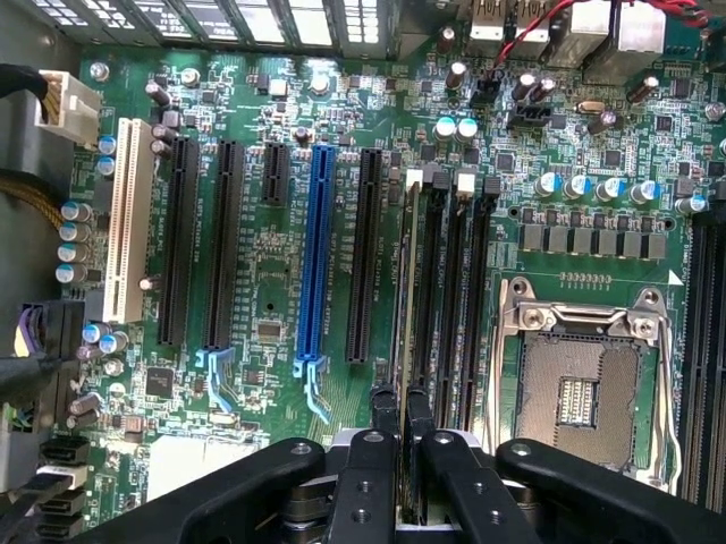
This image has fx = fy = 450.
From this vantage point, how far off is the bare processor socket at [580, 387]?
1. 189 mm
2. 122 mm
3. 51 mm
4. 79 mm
1
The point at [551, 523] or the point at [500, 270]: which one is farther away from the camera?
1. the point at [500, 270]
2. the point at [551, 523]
1
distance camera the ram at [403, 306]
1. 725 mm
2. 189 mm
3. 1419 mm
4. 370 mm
2
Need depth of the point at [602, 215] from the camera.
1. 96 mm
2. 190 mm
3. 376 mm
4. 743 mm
2
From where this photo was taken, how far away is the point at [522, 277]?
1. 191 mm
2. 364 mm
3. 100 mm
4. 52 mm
1
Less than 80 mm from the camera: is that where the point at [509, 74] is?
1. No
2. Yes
1
